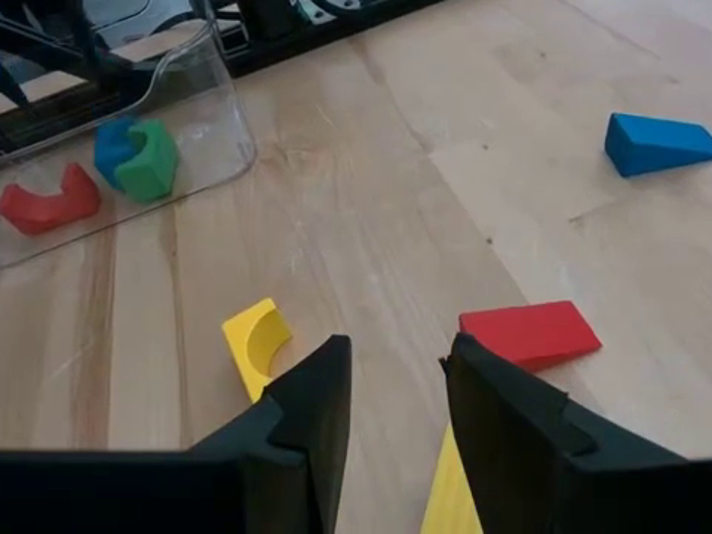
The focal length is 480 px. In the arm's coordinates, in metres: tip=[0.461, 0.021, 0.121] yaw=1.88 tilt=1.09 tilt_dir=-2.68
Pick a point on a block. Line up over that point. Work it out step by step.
Block: at (450, 482)
Spot straight below the gripper: (470, 499)
Error right in the image ≈ -0.006 m
Error up in the image ≈ 0.003 m
Image right, in the arm's axes = (cos(yaw), sin(yaw)) = (cos(1.88), sin(1.88)) = (-0.304, 0.953)
Image up, in the arm's axes = (-sin(yaw), cos(yaw)) = (-0.953, -0.304)
Move = error right × image right + error up × image up = -0.006 × (-0.304, 0.953) + 0.003 × (-0.953, -0.304) = (-0.001, -0.007) m
New position = tip + move = (0.461, 0.021) + (-0.001, -0.007) = (0.460, 0.014) m
Distance to move = √((-0.001)² + (-0.007)²) = 0.007 m
Lined up to begin with (within 0.02 m)? 0.007 < 0.02, so yes
